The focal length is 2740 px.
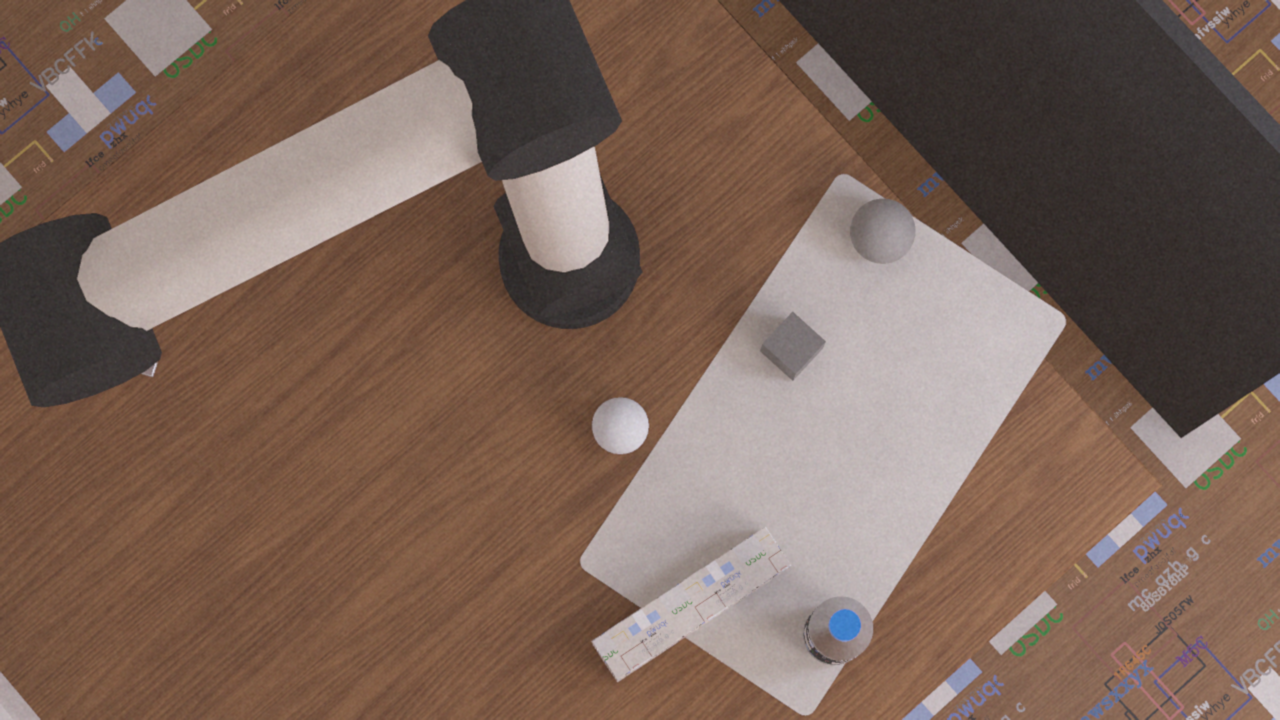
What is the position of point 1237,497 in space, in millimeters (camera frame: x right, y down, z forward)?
(807, 186, 3709)

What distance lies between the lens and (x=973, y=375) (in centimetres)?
280.5

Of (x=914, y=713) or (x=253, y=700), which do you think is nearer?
(x=253, y=700)

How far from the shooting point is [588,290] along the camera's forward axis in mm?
2685

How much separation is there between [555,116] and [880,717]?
0.952m

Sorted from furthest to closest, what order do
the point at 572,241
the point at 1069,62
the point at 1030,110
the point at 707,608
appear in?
1. the point at 1030,110
2. the point at 1069,62
3. the point at 707,608
4. the point at 572,241

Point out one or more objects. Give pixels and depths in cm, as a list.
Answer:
- box (691,604): 272.7 cm

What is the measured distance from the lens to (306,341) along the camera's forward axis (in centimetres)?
280.7

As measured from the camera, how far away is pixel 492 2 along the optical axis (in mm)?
2038

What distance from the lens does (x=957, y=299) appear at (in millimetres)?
2818

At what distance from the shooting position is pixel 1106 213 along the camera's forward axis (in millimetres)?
3274

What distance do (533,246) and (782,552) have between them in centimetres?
41.5

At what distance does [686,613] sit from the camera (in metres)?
2.725

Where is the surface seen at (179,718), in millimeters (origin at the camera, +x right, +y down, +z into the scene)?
(-460, 358, 2744)

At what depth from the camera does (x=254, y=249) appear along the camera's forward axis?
210.8 cm

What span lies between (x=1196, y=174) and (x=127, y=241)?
1268mm

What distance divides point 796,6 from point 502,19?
1769 millimetres

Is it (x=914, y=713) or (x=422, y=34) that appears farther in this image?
(x=914, y=713)
